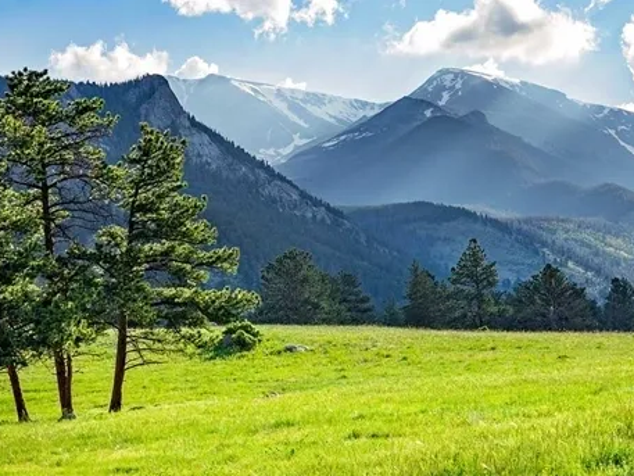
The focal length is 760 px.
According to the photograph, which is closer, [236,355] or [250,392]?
[250,392]

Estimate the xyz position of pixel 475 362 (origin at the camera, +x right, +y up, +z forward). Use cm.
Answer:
(831, -657, 3921)

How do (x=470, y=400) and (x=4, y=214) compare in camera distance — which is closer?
(x=470, y=400)

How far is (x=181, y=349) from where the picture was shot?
1267 inches

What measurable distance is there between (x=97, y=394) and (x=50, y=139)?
18.6 meters

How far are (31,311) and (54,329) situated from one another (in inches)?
75.8

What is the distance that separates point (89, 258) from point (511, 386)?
56.1 ft

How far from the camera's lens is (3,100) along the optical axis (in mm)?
32199

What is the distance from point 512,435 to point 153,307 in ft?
72.6

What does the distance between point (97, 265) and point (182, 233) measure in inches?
136

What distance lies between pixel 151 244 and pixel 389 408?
15.7 metres

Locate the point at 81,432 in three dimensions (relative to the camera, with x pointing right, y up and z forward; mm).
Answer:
(-6363, -5266, 21096)

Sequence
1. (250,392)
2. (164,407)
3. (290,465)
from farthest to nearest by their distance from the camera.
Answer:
(250,392), (164,407), (290,465)

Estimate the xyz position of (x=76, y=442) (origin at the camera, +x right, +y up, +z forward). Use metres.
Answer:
(-6.03, -5.15, 19.64)

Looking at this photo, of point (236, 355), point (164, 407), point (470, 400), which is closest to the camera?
point (470, 400)

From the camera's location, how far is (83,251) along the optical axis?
2978 cm

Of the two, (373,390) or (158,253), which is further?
(158,253)

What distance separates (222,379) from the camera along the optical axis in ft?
144

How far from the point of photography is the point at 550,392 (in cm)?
1779

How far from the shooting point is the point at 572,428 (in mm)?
11025

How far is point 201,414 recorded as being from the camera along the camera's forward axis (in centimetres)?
2269

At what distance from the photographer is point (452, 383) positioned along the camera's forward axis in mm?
24179

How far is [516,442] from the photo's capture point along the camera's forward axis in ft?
34.2
